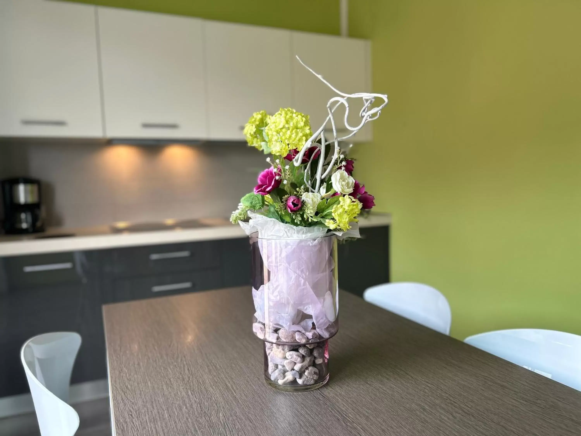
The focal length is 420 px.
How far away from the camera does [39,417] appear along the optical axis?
97 cm

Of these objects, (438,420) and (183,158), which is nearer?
(438,420)

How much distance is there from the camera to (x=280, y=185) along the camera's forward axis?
2.92 feet

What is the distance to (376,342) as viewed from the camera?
1167 mm

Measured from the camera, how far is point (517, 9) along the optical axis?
6.48ft

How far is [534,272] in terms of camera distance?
1.99 metres

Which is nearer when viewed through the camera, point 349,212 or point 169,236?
point 349,212

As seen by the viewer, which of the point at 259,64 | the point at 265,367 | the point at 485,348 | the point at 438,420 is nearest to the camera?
the point at 438,420

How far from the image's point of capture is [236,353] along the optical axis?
1.11 meters

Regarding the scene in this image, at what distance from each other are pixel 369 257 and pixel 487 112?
1.29 m

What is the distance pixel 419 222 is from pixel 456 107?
30.5 inches

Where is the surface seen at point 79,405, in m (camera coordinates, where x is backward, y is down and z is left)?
(-2.37, 1.06, 1.19)

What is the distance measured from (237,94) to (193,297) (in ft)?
5.18

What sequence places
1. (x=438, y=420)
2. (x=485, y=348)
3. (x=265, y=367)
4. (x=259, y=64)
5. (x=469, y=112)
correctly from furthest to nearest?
1. (x=259, y=64)
2. (x=469, y=112)
3. (x=485, y=348)
4. (x=265, y=367)
5. (x=438, y=420)

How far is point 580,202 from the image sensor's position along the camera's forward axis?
69.6 inches

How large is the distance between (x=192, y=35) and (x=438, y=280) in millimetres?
2174

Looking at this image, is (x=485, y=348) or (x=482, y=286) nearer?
(x=485, y=348)

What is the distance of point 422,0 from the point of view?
8.51 ft

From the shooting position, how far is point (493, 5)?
6.90ft

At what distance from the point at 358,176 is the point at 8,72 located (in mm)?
2422

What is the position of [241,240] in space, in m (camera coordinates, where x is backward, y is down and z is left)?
(-2.71, 0.15, 0.31)

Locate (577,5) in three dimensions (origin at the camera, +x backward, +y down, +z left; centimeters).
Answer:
(-172, -87, -117)

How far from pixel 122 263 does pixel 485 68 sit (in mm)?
2246
